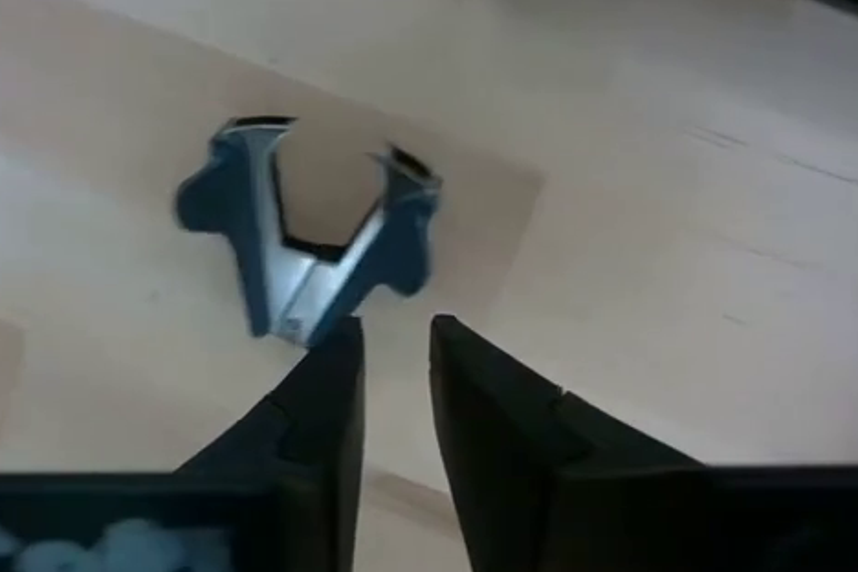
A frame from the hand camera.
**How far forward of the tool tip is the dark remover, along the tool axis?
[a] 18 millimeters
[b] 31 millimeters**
b

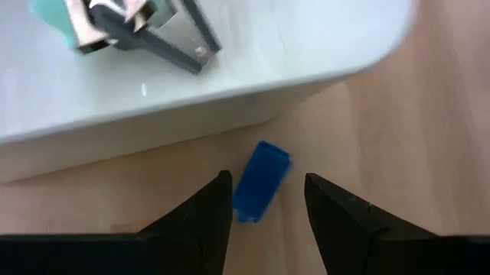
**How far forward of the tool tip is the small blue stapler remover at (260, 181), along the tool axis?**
25 millimeters.

